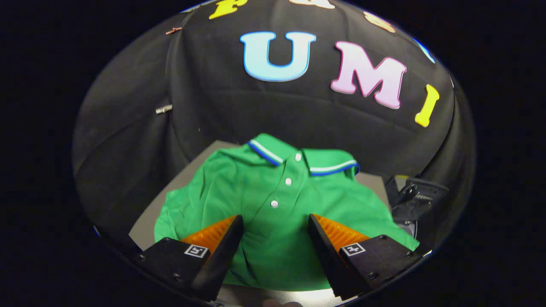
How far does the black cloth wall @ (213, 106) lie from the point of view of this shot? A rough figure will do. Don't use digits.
seventy-three centimetres
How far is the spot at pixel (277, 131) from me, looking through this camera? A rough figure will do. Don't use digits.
seventy-eight centimetres
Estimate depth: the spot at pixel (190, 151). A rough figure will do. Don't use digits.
ninety-eight centimetres
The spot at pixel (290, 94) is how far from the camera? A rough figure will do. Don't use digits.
sixty-two centimetres
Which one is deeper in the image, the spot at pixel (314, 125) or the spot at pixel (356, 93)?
the spot at pixel (314, 125)
